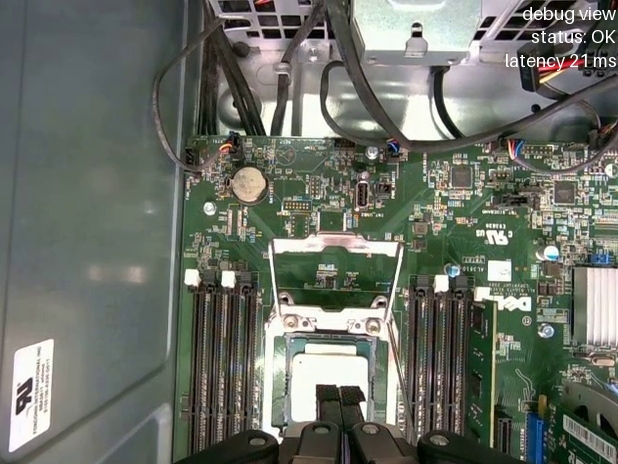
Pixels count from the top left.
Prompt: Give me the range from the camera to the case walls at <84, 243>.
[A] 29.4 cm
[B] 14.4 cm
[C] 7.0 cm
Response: [B]

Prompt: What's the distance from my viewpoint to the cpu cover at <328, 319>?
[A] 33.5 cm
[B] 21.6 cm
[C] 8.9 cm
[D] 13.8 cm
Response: [B]

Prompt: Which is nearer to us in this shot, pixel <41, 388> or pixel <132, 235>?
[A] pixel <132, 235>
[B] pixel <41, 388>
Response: [B]

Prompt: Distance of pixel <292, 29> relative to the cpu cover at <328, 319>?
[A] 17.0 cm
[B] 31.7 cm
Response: [A]

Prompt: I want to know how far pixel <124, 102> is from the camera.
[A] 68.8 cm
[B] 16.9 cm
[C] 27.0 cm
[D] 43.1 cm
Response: [B]

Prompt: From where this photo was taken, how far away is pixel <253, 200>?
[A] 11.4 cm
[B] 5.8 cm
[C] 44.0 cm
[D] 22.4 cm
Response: [D]

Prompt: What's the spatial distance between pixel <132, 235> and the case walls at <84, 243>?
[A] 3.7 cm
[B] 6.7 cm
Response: [A]

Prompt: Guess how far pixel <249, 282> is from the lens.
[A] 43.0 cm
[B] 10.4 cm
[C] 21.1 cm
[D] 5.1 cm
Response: [C]

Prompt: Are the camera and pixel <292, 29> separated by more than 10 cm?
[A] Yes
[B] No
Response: [A]

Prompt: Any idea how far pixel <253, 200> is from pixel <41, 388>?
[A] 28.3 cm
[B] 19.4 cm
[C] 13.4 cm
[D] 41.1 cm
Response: [C]

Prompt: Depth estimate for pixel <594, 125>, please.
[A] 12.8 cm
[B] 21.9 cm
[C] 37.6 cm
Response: [B]

